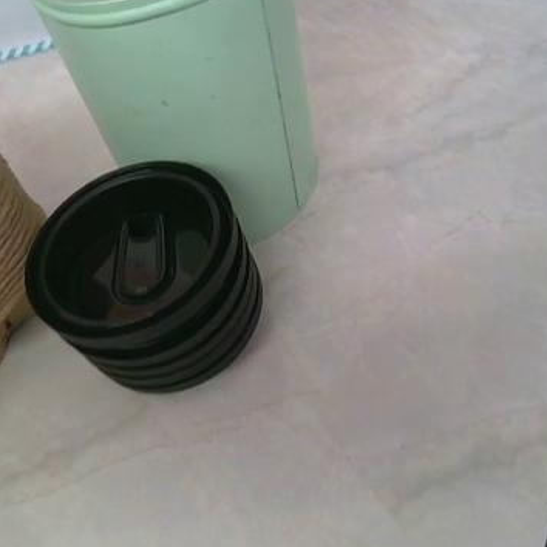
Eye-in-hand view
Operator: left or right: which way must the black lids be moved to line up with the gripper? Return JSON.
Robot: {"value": "right"}
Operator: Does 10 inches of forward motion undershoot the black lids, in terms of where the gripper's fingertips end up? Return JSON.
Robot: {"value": false}
